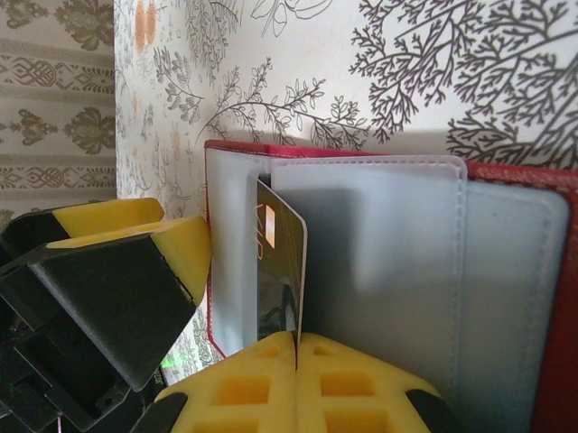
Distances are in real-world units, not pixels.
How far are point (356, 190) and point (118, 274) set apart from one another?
0.088 meters

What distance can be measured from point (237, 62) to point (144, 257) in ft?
0.281

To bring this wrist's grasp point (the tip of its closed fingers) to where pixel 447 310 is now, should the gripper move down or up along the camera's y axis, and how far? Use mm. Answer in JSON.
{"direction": "up", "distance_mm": 17}

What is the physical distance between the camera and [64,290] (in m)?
0.112

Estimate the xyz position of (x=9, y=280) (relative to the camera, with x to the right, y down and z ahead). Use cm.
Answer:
(-8.8, 2.0, 10.9)

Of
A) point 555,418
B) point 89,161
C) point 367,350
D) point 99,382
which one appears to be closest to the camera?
point 555,418

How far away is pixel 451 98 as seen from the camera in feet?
0.223

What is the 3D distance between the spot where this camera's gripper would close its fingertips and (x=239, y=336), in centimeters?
6.0

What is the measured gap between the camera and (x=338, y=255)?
0.302 ft

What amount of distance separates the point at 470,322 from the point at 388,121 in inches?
1.81

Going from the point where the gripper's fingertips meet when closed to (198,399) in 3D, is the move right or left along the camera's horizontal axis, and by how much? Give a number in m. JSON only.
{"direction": "left", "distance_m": 0.018}

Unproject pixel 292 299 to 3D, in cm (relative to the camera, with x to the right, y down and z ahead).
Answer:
(0.0, 2.4, 10.1)

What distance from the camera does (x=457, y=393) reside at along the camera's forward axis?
0.230ft

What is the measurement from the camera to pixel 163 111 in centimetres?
24.3

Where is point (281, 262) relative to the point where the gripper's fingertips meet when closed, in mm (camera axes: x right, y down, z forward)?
(-4, -22, 12)

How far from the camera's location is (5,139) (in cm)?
45.0

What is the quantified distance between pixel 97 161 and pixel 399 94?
0.545 m

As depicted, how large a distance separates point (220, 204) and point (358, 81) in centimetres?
8.3

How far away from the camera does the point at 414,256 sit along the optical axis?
0.074 meters

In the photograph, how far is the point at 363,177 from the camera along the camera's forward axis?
0.266ft

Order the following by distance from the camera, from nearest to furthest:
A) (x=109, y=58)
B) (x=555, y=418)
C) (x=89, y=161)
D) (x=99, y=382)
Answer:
1. (x=555, y=418)
2. (x=99, y=382)
3. (x=109, y=58)
4. (x=89, y=161)

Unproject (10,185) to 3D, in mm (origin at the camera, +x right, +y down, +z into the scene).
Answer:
(-383, -42, 475)

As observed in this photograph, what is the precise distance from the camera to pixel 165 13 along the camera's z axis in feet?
0.731

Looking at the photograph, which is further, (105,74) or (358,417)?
(105,74)

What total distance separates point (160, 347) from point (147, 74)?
0.741 feet

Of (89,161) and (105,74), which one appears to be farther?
(89,161)

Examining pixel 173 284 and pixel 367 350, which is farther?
pixel 173 284
